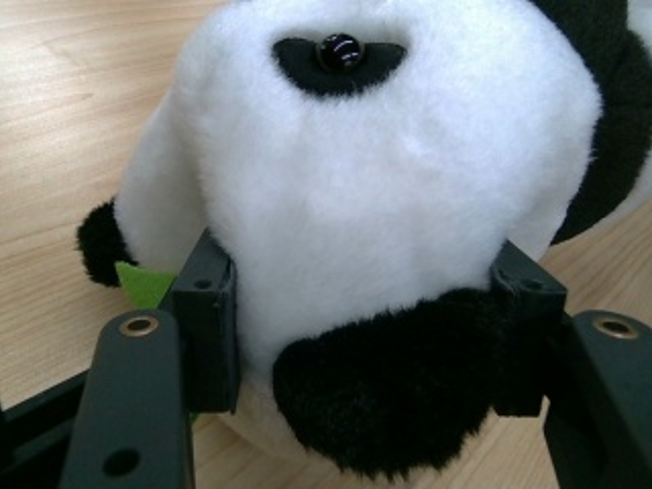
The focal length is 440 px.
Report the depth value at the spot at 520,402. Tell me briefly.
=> Around 0.081 meters.
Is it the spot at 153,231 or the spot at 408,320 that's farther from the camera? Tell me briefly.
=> The spot at 153,231 is farther.
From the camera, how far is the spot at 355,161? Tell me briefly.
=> Its depth is about 0.086 meters.
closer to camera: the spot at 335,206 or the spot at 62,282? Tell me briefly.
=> The spot at 335,206.
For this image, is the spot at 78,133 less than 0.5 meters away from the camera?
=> Yes
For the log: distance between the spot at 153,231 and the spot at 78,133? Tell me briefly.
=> Roughly 0.121 meters.
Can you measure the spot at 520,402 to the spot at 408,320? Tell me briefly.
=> approx 0.026 meters
